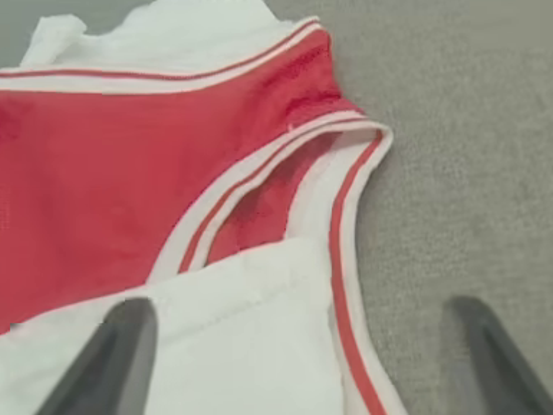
Does the camera see point (300, 196) at a greater distance than point (418, 351)?
A. No
B. Yes
B
What's the distance to point (346, 297) from the camera position?
A. 5.1 inches
B. 7.4 inches
B
closer one? point (221, 310) / point (312, 181)
A. point (221, 310)
B. point (312, 181)
A
